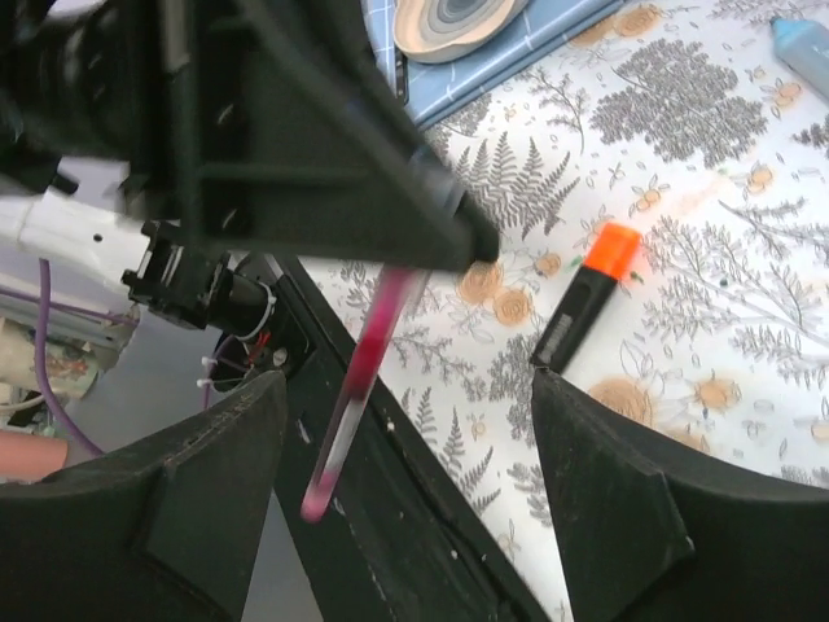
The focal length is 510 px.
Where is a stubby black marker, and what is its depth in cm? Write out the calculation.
Position in the image: (609, 259)
Endpoints: (567, 288), (601, 307)
Size in pixels = sqrt((601 - 567)**2 + (307 - 288)**2) = 39 px
True size ~ 2.4 cm
Depth = focal length * true size / size in pixels = 510 * 2.4 / 39 = 31.4 cm
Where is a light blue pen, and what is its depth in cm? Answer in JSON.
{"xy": [801, 39], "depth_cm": 29.8}
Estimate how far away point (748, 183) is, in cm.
30.0
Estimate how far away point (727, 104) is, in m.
0.326
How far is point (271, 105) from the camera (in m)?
0.142
